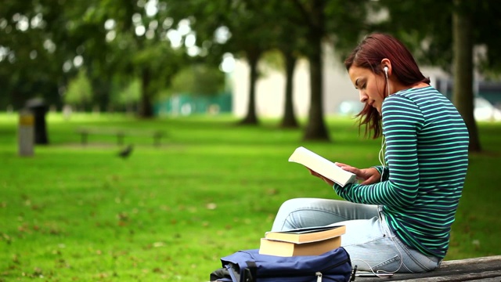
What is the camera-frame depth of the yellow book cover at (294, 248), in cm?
342.8
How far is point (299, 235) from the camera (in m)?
3.43
